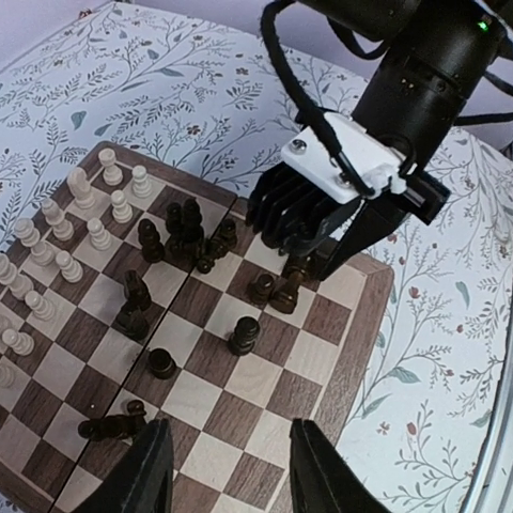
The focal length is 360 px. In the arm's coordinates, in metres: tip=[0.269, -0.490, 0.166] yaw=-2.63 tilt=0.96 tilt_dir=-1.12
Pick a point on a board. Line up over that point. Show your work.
Board: pixel (230, 406)
Going straight down, the gripper lands at: (214, 437)
Error right in the picture ≈ 0.010 m
Error up in the picture ≈ 0.020 m
Picture right, in the arm's axes = (cos(yaw), sin(yaw)) = (cos(-2.63), sin(-2.63)) = (-0.872, -0.490)
Picture up, in the arm's axes = (-sin(yaw), cos(yaw)) = (0.490, -0.872)
Move = error right × picture right + error up × picture up = 0.010 × (-0.872, -0.490) + 0.020 × (0.490, -0.872) = (0.001, -0.022) m
Target = tip + move = (0.269, -0.490) + (0.001, -0.022) = (0.270, -0.512) m
Length of the move = √(0.001² + (-0.022)²) = 0.022 m
Lined up before moving (within 0.02 m)? 0.022 ≥ 0.02, so no
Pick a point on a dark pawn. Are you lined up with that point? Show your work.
Dark pawn: pixel (150, 237)
Going straight down, the gripper lands at: (214, 437)
Error right in the picture ≈ -0.046 m
Error up in the picture ≈ 0.124 m
Picture right, in the arm's axes = (cos(yaw), sin(yaw)) = (cos(-2.63), sin(-2.63)) = (-0.872, -0.490)
Picture up, in the arm's axes = (-sin(yaw), cos(yaw)) = (0.490, -0.872)
Move = error right × picture right + error up × picture up = -0.046 × (-0.872, -0.490) + 0.124 × (0.490, -0.872) = (0.101, -0.086) m
Target = tip + move = (0.269, -0.490) + (0.101, -0.086) = (0.370, -0.576) m
Length of the move = √(0.101² + (-0.086)²) = 0.133 m
Lined up (within 0.02 m)? 0.133 ≥ 0.02, so no
